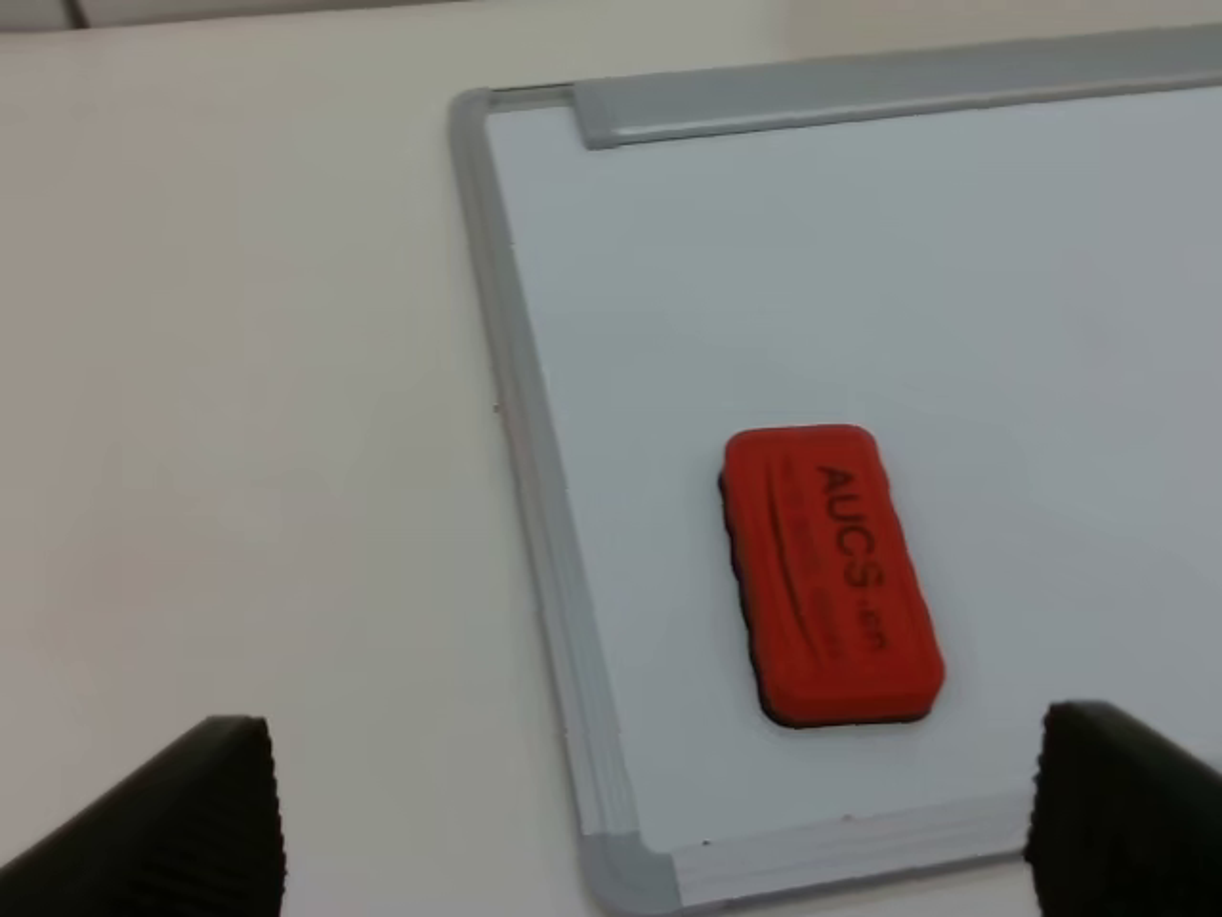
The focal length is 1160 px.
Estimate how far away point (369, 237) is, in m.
0.51
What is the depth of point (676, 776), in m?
0.36
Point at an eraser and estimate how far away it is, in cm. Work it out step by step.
Location: (831, 572)
Opposite edges: (740, 594), (912, 559)
Span in pixels = sqrt((912 - 740)**2 + (594 - 559)**2) = 176 px
Physical span ~ 6.0 cm
Distance = focal length * physical span / span in pixels = 1160 * 6.0 / 176 = 39.5 cm
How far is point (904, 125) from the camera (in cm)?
57.6
